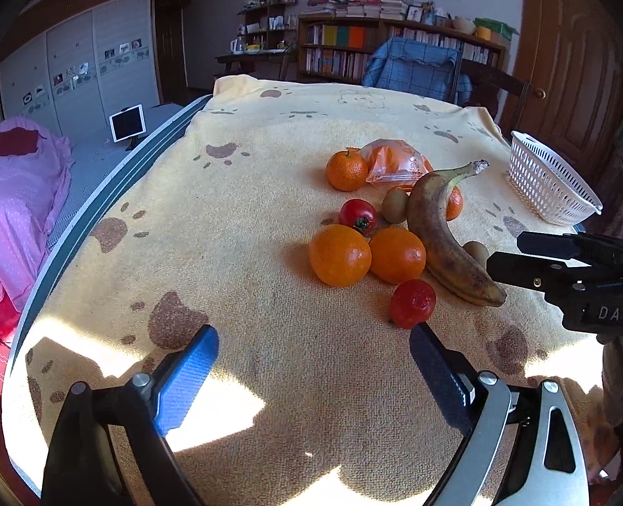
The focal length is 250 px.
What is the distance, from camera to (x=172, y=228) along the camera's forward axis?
0.196 m

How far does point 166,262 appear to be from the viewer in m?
0.170

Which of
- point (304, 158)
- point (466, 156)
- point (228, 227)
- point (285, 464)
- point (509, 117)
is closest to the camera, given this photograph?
point (285, 464)

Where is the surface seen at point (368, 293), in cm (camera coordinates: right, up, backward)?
(3.8, -2.7, -16.4)

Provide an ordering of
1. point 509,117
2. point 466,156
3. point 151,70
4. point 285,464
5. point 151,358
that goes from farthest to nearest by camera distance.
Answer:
point 151,70 → point 509,117 → point 466,156 → point 151,358 → point 285,464

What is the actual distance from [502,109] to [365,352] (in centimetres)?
177.4

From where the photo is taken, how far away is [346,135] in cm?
31.6

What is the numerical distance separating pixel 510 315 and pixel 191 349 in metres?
0.214

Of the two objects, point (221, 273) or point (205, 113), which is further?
point (205, 113)

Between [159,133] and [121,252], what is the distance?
12.33 inches

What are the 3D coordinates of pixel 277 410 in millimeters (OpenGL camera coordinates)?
(-18, -81, -113)

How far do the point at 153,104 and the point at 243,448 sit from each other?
3965mm

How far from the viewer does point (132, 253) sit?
6.75 inches

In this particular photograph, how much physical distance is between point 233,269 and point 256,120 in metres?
0.271

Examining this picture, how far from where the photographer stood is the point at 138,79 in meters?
2.207

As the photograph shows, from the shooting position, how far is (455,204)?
0.195m

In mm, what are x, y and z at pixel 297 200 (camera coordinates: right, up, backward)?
(-13, 48, -227)

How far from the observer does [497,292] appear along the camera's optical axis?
0.469 feet

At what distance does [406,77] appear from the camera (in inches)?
44.44

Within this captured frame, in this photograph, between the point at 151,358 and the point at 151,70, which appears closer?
the point at 151,358

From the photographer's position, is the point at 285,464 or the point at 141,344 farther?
the point at 141,344

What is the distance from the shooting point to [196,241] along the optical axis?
18.7 centimetres

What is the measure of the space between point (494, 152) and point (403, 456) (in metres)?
0.485
